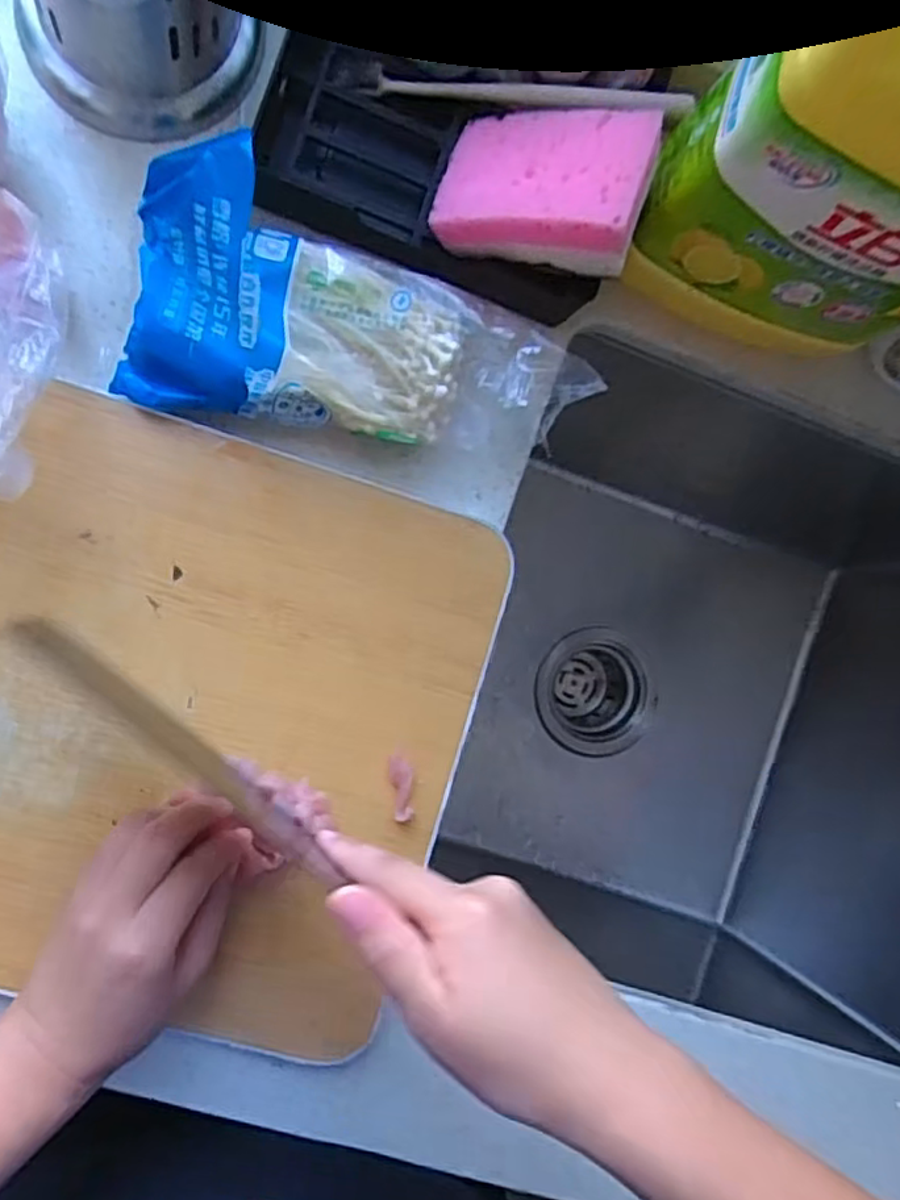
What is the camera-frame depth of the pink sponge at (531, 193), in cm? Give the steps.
Edges: (435, 193), (647, 193)
True size parallel to the image plane ≈ 10.0 cm
Size in pixels = 647 - 435 = 212 px
Focal length ≈ 770 px
Distance from the camera = focal length * true size / size in pixels = 770 * 10.0 / 212 = 36.3 cm
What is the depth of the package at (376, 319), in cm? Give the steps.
Edges: (133, 309), (604, 383)
True size parallel to the image plane ≈ 22.9 cm
Size in pixels = sqrt((604 - 133)^2 + (383 - 309)^2) = 477 px
Distance from the camera = focal length * true size / size in pixels = 770 * 22.9 / 477 = 37.0 cm
